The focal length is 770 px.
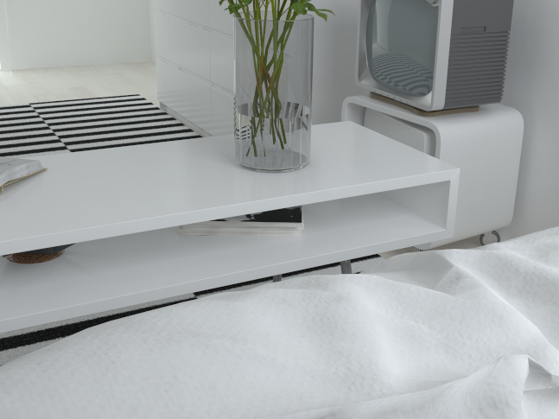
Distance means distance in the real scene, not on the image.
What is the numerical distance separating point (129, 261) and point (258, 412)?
4.27 ft

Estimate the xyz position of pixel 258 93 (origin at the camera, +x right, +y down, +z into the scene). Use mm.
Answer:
(-41, -229, 1517)

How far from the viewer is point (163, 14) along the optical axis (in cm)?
396

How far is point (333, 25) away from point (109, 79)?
2.58 m

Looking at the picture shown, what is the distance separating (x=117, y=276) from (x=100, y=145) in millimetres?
2245

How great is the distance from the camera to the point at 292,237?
63.6 inches

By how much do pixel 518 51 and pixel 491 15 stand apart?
27cm

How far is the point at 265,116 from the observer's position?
1.53 metres

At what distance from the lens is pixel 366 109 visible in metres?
2.51

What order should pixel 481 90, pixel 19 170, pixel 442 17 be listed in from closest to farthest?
1. pixel 19 170
2. pixel 442 17
3. pixel 481 90

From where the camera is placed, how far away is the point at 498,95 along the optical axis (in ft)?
7.31

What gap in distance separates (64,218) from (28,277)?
0.56 ft

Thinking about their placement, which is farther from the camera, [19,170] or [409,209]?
[409,209]

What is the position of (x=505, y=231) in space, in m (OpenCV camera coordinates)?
(0.75, 0.07, 2.52)

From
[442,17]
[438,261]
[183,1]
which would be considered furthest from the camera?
[183,1]

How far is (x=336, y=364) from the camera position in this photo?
0.26 meters

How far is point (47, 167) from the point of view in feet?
5.23

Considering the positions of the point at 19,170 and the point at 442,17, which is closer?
the point at 19,170

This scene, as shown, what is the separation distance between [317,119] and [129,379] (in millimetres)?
2692

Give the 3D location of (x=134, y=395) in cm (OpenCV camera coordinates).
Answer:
(-4, 5, 21)

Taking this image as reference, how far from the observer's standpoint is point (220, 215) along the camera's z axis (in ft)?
4.58

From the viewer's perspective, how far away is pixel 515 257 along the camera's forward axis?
0.35 meters

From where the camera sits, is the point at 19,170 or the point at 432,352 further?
the point at 19,170
